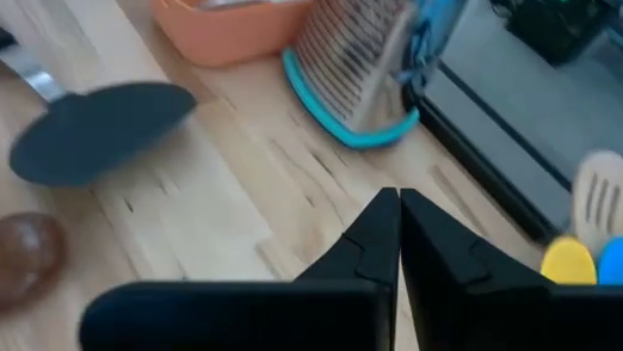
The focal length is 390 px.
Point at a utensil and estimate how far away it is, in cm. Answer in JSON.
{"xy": [605, 184], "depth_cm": 31.5}
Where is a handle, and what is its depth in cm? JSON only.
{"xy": [0, 47], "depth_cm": 31.8}
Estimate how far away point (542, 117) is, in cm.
217.4
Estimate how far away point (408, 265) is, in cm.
8.6
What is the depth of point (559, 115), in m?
2.251
